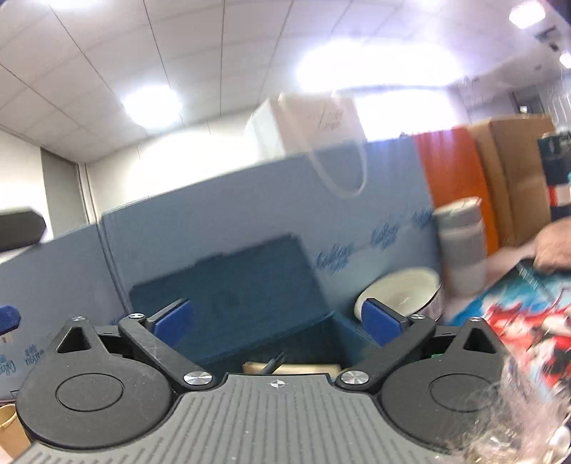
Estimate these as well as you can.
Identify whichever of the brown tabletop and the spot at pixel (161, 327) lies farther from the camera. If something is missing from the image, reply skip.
skip

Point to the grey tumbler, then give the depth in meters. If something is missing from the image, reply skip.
(462, 243), 0.325 m

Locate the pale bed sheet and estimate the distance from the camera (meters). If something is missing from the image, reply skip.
skip

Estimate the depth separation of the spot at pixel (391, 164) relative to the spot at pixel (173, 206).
0.082 m

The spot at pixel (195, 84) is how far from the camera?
2.601 m

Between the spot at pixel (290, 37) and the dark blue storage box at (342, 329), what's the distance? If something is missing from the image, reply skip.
2.871 m

